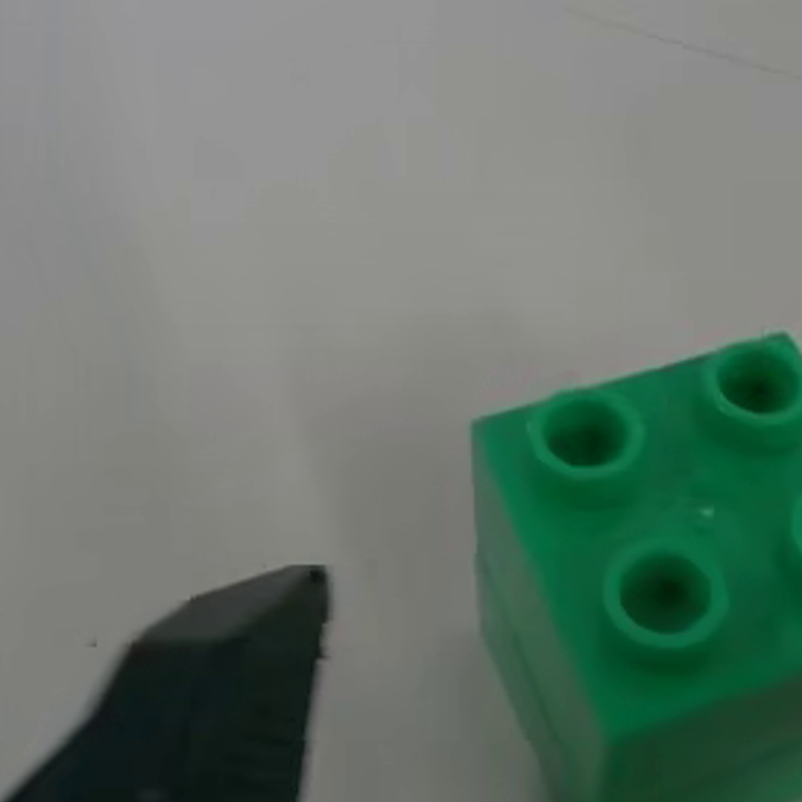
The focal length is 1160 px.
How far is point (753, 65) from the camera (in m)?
0.19
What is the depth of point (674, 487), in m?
0.10
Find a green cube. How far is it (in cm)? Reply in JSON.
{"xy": [718, 607], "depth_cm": 8.7}
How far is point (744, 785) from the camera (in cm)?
10.4
